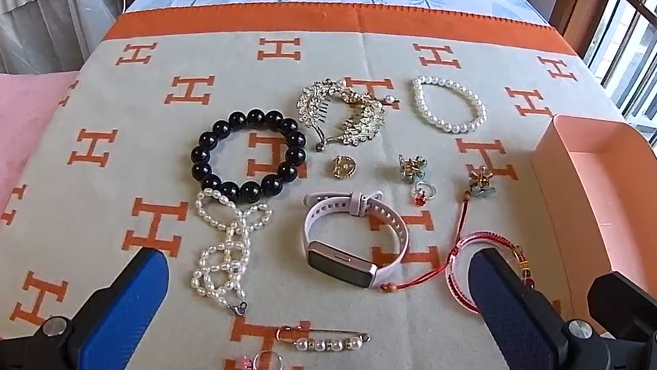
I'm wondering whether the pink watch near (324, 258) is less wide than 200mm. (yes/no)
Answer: yes
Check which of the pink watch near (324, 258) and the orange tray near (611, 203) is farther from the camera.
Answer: the orange tray
